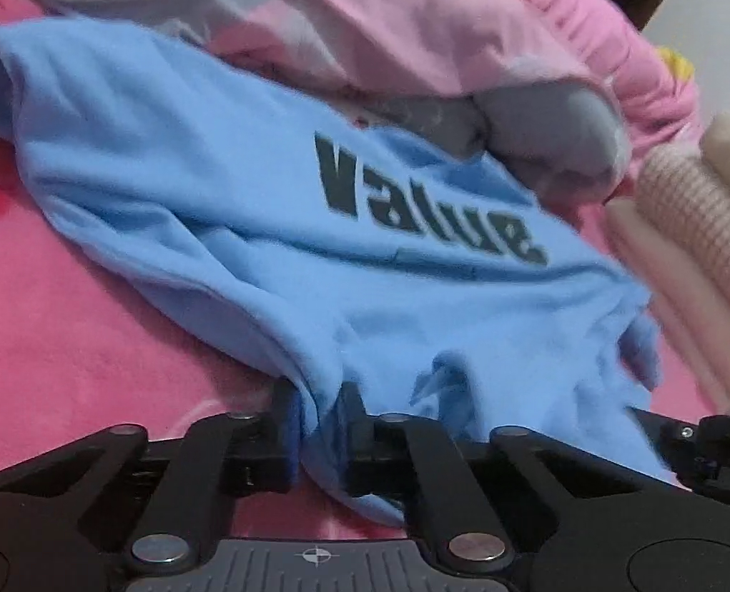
The actual distance between pixel (253, 256) and pixel (216, 473) is close to 4.8 in.
Between pixel (572, 464) and pixel (66, 245), the more distant from the lens is pixel (66, 245).
Pixel (216, 473) appears at a camera distance of 3.1 in.
A string stretched from pixel (217, 365) to pixel (698, 203) would measure 20.6 in.
